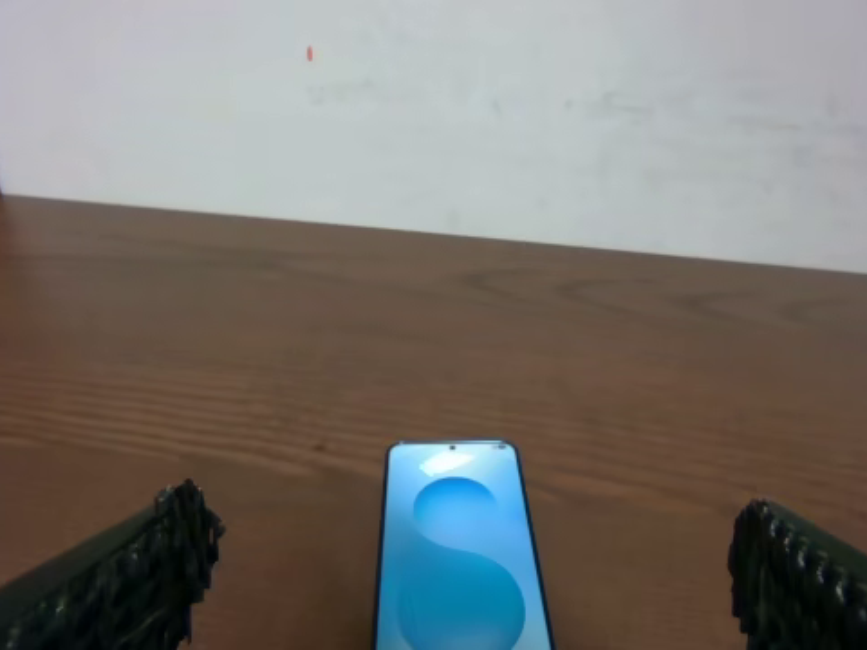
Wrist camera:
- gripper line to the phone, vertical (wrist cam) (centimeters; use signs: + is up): -14.7
